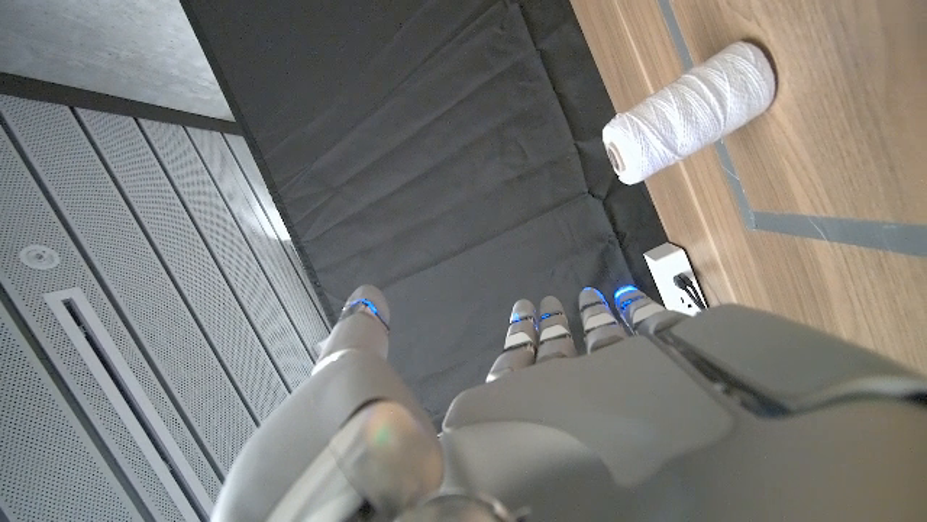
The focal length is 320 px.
Before I do anything, I need to know how wide the spool is. Tell me briefly. Just about 4.8 cm.
Say the depth of the spool. Tell me briefly. The depth is 22.2 cm.
